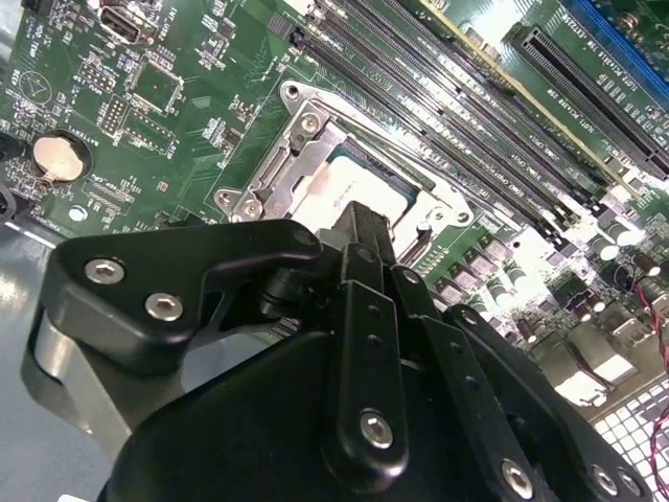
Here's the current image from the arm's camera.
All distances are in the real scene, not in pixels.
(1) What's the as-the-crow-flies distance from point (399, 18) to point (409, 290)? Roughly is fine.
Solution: Taking depth into account, point (399, 18) and point (409, 290) are 10 cm apart.
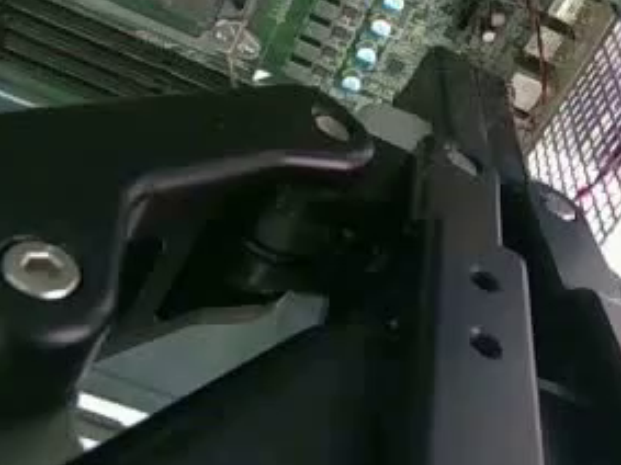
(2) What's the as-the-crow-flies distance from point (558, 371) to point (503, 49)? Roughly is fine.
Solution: Taking depth into account, point (558, 371) and point (503, 49) are 27 cm apart.
